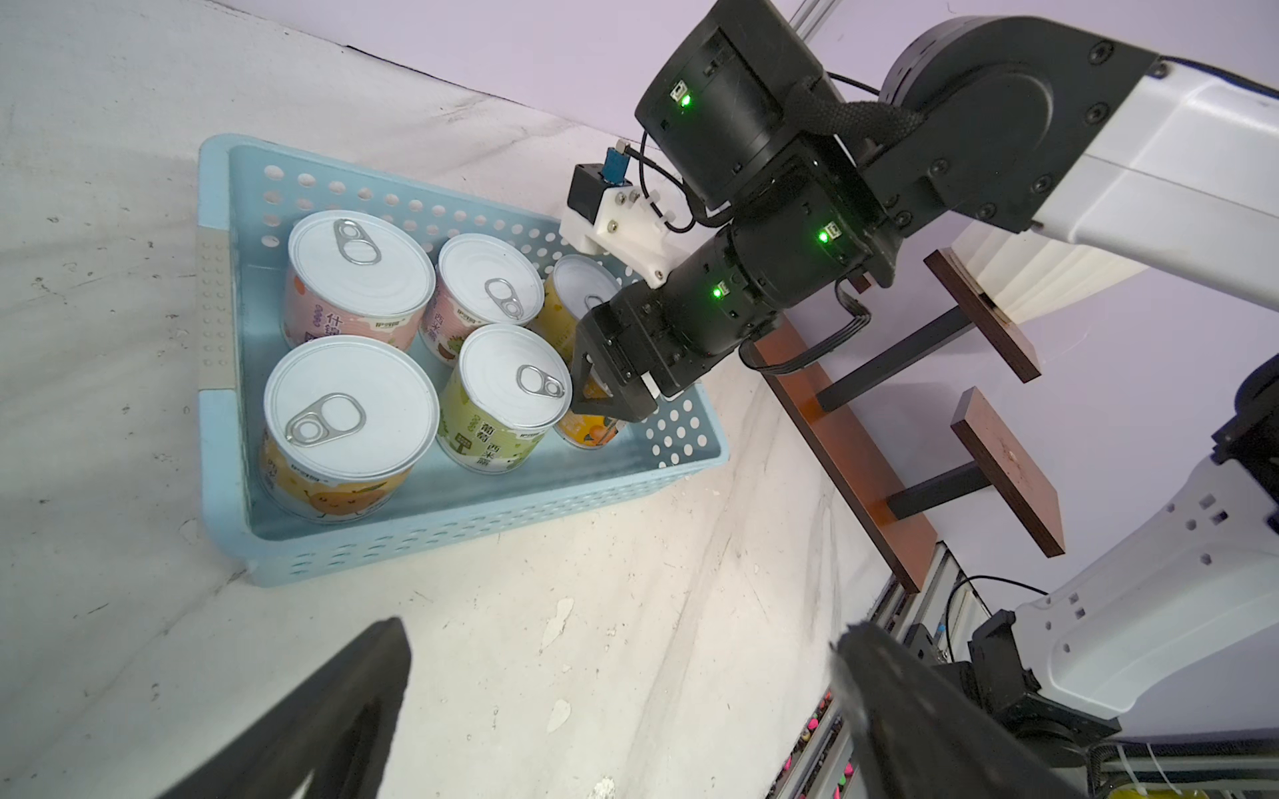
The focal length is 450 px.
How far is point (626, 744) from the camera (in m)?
0.277
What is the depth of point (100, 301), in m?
0.233
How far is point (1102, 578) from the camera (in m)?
0.307
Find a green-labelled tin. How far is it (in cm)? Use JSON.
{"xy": [494, 401], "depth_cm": 26.9}
